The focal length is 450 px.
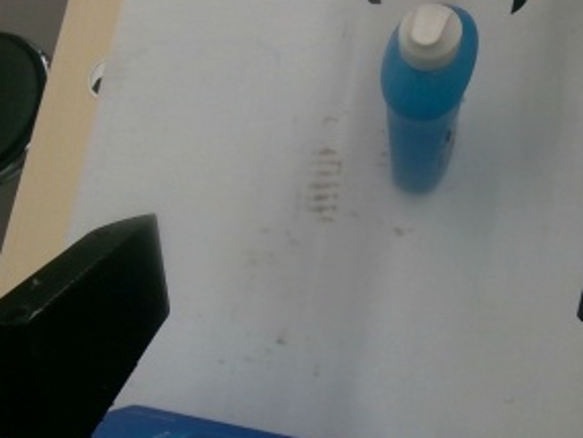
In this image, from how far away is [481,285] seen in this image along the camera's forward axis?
368 millimetres

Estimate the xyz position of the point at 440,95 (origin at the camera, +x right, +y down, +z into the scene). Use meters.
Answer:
(0.083, -0.069, 0.241)

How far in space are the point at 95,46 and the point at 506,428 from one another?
59.5 cm

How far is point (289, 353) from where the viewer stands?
0.40 meters

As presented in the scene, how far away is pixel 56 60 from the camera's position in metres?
0.57

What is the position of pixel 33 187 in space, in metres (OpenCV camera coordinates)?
(-0.294, -0.037, 0.533)

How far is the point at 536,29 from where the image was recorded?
0.40 m

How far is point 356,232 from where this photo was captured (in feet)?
1.33

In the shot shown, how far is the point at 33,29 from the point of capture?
4.979 feet

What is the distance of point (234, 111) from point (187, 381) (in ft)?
0.88

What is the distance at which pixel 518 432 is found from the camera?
338 millimetres

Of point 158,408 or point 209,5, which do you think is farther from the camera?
point 209,5

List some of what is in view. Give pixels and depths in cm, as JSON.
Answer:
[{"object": "bottle", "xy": [424, 103], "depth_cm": 24.5}]

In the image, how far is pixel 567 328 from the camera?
0.34 metres

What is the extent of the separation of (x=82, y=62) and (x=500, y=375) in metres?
0.57

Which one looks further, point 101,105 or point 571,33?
point 101,105

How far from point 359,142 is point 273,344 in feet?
0.67

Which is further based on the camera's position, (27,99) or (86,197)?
(27,99)
